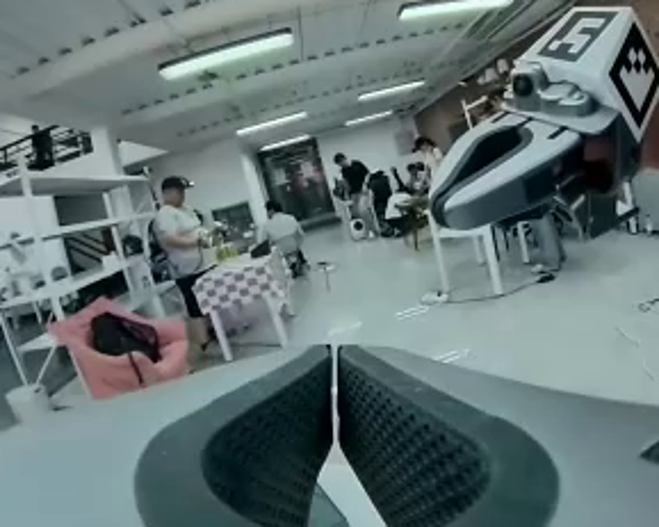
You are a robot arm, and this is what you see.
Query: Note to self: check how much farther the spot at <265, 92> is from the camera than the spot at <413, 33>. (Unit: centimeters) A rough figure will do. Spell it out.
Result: seventy-three centimetres
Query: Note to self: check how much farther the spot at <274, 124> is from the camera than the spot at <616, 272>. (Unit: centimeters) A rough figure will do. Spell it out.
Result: two hundred seventy-two centimetres
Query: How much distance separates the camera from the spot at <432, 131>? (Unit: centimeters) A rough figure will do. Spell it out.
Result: five hundred eighty-seven centimetres
